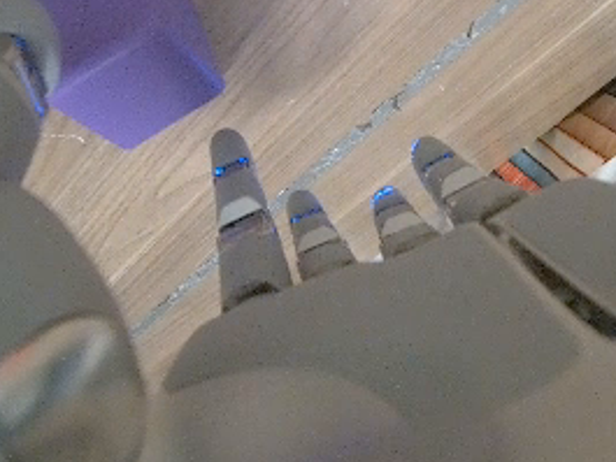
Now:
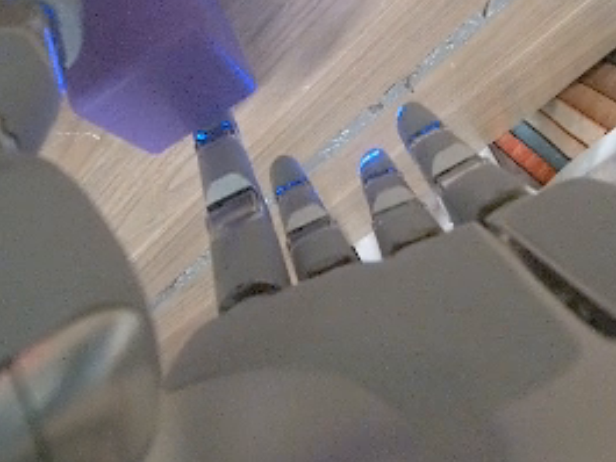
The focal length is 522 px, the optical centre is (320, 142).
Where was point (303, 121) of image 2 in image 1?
[290, 137]
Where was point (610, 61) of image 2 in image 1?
[607, 91]
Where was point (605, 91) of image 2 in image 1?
[604, 121]
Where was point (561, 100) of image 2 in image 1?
[560, 130]
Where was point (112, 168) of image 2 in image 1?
[98, 173]
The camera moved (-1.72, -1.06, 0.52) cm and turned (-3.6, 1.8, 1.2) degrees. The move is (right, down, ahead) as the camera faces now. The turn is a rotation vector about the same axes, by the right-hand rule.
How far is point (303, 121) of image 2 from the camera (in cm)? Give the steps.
Match in image 1: (290, 137)
Lens distortion: small
With the camera's turn undone = (290, 137) rotated by (3.6, -1.8, -1.2) degrees = (273, 105)
Disparity in x = 273 - 303 = -30 px
Pixels from centre = 273 - 320 = -47 px
Depth = (focal length * move right - pixels from centre * move ahead) / disparity = (522 * (-1.72) - (-47) * 0.52) / (-30) = (-897.84 - (-24.44)) / (-30) = -873.4 / (-30) = 29.1 cm
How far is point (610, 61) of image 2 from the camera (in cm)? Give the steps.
Match in image 1: (607, 91)
Lens distortion: small, but non-square pixels can throw off triangulation
Depth by eye ~ 47.6 cm
